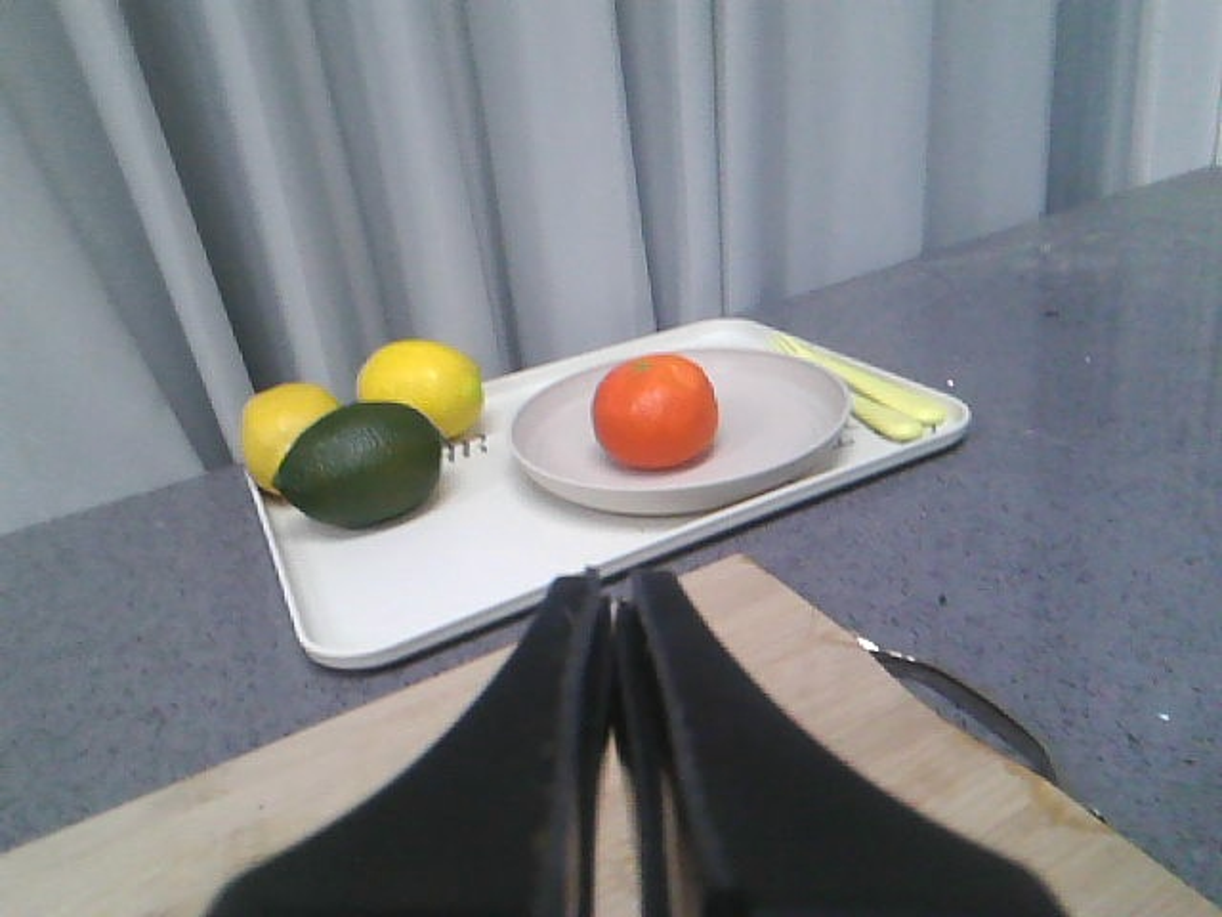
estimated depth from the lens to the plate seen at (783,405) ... 23.0 inches
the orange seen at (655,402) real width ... 2.6 inches
